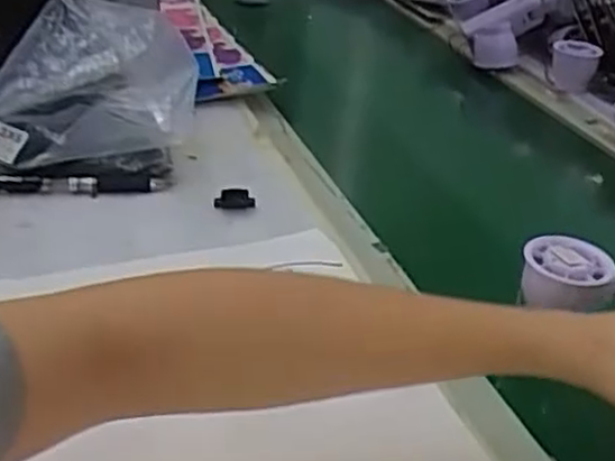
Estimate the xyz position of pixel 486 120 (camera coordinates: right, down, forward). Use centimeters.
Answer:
(23.6, -14.6, 105.0)

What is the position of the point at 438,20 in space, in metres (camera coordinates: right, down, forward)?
(0.194, -0.314, 1.189)

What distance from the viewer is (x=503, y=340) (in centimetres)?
35.9

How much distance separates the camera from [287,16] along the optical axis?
1.236 meters

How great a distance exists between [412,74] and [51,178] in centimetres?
58.3

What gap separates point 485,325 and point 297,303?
8.4cm

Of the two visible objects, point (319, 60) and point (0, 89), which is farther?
point (319, 60)

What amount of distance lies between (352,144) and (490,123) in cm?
21.2

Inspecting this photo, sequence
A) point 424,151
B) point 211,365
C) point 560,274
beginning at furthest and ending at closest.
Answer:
1. point 424,151
2. point 560,274
3. point 211,365

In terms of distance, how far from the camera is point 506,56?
998 millimetres

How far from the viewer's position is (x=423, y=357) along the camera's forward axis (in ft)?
1.194

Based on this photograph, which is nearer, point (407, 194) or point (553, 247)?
point (553, 247)

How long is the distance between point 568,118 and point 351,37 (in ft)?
1.584

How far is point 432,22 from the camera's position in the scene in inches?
47.22

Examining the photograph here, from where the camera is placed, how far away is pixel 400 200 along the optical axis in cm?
119.8

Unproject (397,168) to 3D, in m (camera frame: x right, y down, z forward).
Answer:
(0.130, -0.089, 1.166)

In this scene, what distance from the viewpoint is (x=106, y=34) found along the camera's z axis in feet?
2.140

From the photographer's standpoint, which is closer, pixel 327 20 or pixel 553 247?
pixel 553 247

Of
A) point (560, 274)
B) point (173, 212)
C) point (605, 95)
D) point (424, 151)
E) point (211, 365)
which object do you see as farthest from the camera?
point (424, 151)

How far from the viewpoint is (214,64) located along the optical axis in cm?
92.2

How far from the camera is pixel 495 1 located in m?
1.040

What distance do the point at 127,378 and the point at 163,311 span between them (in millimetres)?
30

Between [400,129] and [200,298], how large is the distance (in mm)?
810
